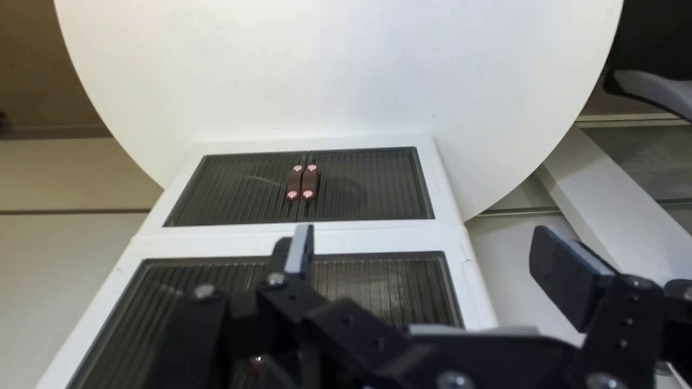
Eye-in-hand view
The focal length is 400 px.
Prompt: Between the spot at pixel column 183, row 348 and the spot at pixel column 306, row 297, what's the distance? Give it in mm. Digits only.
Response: 33

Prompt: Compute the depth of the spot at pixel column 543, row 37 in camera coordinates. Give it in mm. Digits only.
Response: 604

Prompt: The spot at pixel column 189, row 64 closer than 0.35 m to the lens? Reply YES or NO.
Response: NO

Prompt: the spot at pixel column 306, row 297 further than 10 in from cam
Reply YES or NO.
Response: NO

